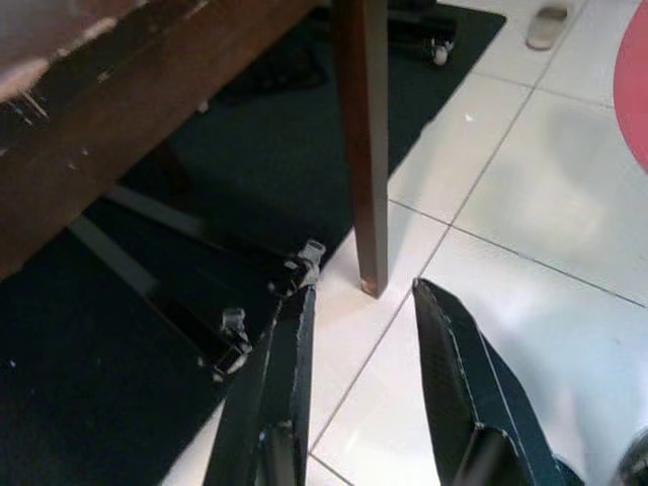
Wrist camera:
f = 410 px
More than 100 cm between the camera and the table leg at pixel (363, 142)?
No.

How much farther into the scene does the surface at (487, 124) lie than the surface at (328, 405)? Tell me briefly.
Estimated 33.4 cm.

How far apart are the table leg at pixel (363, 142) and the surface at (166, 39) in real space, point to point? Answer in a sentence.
The distance is about 32.3 cm.

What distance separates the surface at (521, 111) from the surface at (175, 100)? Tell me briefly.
Estimated: 109.8 cm.

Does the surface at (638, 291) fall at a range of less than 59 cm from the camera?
No.

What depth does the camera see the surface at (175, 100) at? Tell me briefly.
22.2 cm.

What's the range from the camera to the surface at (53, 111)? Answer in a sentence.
The camera is 16.4 cm from the surface at (53, 111).

